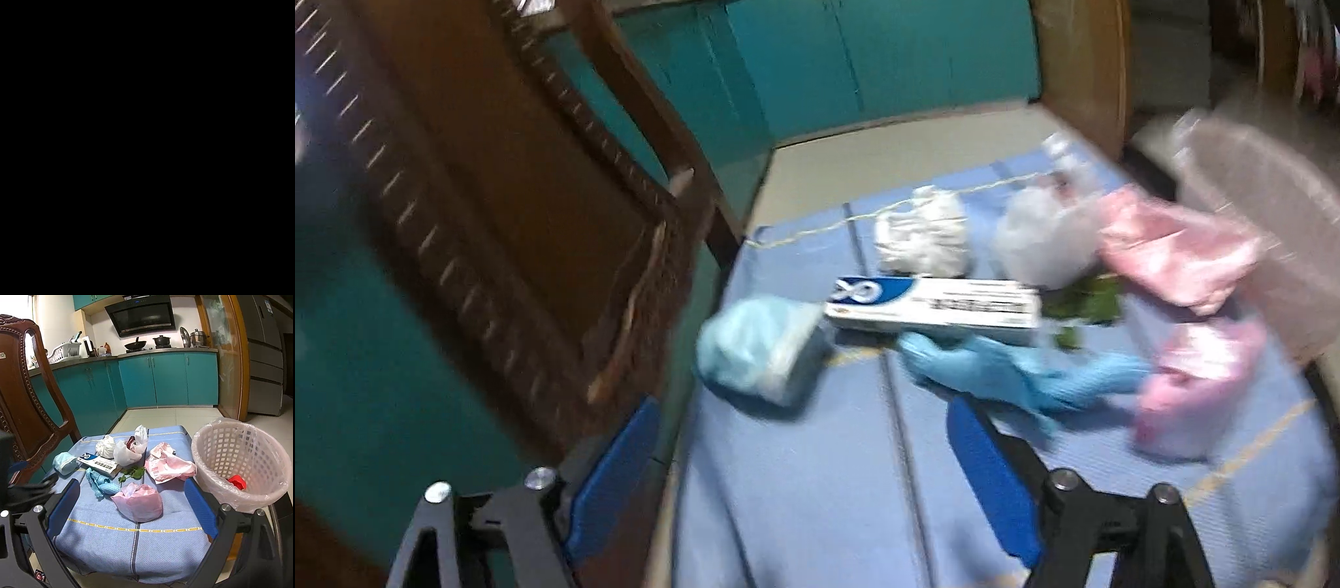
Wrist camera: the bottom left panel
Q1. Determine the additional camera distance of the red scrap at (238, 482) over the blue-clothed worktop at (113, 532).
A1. Approx. 18 cm

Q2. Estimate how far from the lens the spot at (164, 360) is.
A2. Approx. 148 cm

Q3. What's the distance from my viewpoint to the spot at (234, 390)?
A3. Approx. 109 cm

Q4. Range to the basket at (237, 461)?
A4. Approx. 40 cm

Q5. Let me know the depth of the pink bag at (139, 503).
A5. Approx. 20 cm

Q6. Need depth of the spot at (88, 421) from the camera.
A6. Approx. 105 cm

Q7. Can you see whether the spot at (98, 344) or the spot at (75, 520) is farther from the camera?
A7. The spot at (98, 344)

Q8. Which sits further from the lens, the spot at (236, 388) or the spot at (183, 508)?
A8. The spot at (236, 388)

